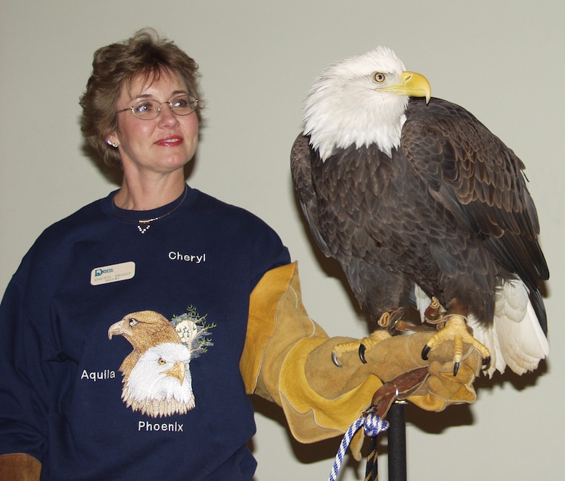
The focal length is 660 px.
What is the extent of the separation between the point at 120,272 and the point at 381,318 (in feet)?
3.06

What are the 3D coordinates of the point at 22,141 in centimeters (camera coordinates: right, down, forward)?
(-138, -52, 347)

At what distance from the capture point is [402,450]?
6.11ft

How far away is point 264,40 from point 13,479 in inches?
89.3

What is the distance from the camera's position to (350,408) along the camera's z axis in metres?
2.08

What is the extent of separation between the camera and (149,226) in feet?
7.40

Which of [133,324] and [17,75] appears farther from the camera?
[17,75]

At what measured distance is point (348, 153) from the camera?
90.5 inches

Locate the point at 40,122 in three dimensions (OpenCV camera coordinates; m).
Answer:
(-1.28, -0.62, 3.47)

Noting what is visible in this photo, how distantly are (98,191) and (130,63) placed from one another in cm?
130

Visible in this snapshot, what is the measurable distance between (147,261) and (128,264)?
6 centimetres

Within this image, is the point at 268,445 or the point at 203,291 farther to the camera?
the point at 268,445

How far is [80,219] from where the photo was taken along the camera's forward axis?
2320 mm

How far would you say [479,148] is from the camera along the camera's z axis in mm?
2377

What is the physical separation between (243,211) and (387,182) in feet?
1.75

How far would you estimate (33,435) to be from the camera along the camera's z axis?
2111mm

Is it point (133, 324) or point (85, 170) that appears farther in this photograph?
point (85, 170)

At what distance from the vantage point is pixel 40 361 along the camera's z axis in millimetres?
2189

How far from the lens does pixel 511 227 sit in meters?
2.44

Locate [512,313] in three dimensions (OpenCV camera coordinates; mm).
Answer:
(930, 294, 2652)

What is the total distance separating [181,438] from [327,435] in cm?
46
